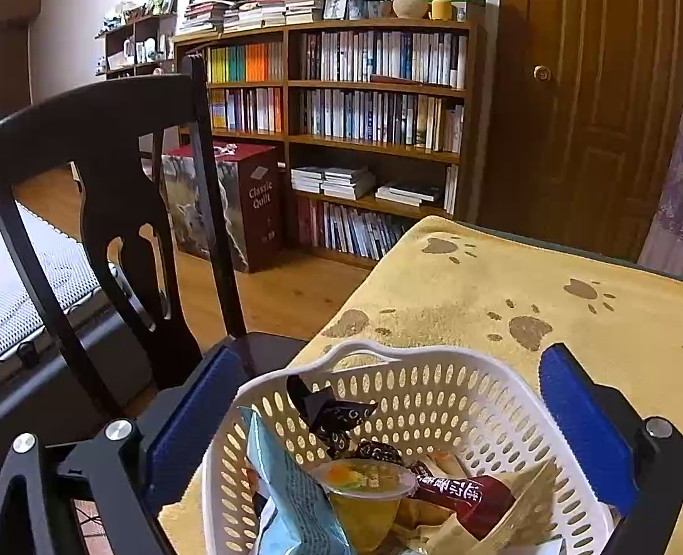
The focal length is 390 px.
Measured from the camera, the closer of point [675, 300] and point [432, 153] is point [675, 300].
The photo places point [278, 72] at a depth of 160 centimeters.
Looking at point [254, 257] and point [415, 256], what sits nearer the lens is point [415, 256].
Of point [113, 112] and point [590, 7], the shallower in depth is point [113, 112].
The estimated distance from point [590, 7] to point [432, 153] is 92 centimeters.
